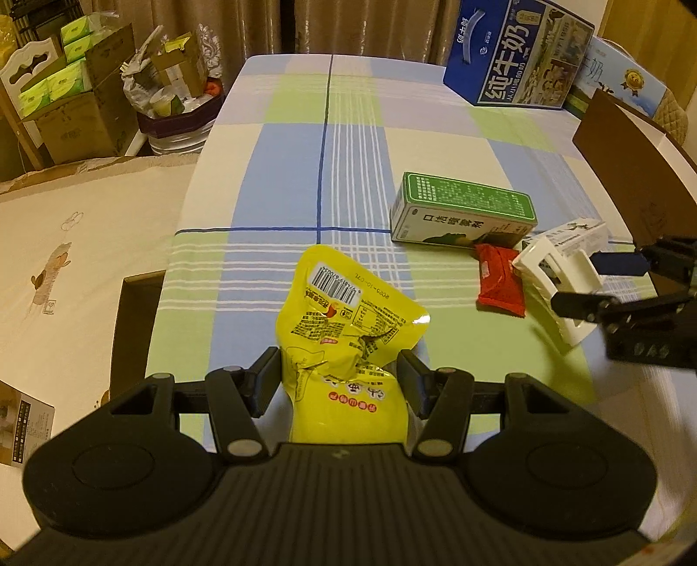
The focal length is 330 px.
<question>What's the camera depth reading for the surface at (323, 148) in millimeters? Answer in a sentence.</question>
<answer>Its depth is about 335 millimetres.</answer>
<question>I'd like the distance from the camera to the surface at (325, 264). Report lengths in millimeters. Answer in a sentence.</question>
<answer>I'd estimate 171 millimetres.</answer>
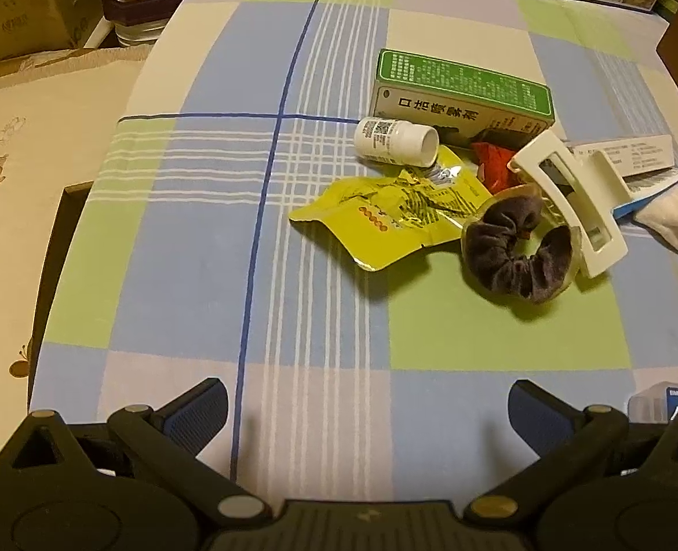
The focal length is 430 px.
<question>What's the camera depth reading for the surface at (131, 444) in millimeters? Answer in a sentence.</question>
<answer>Its depth is about 79 millimetres.</answer>
<question>I'd like the distance from the camera to the surface at (131, 247). Report lengths in millimeters. Answer in a sentence.</question>
<answer>I'd estimate 236 millimetres.</answer>
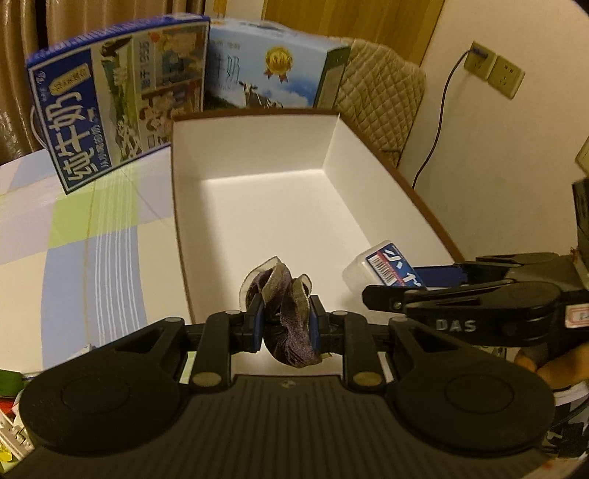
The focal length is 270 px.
<question>What's the camera depth reading for the surface at (130, 296) in millimeters? Answer in a sentence.</question>
<answer>Its depth is about 270 millimetres.</answer>
<question>I'd like the distance from the camera to the surface at (351, 296). Report lengths in millimeters. Answer in a sentence.</question>
<answer>I'd estimate 324 millimetres.</answer>
